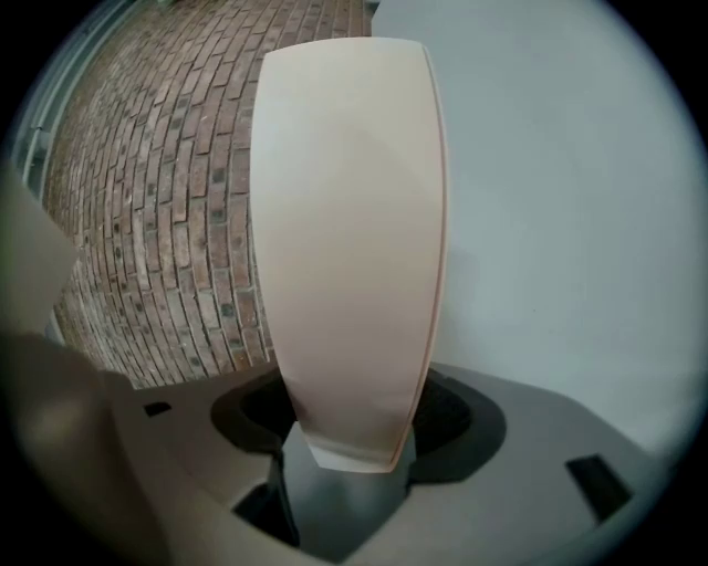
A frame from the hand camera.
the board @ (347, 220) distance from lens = 4.2 cm
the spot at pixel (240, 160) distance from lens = 32.2 cm
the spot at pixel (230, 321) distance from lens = 41.8 cm
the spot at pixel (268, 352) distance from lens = 47.6 cm
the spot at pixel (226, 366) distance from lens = 44.2 cm
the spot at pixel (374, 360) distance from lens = 5.4 cm
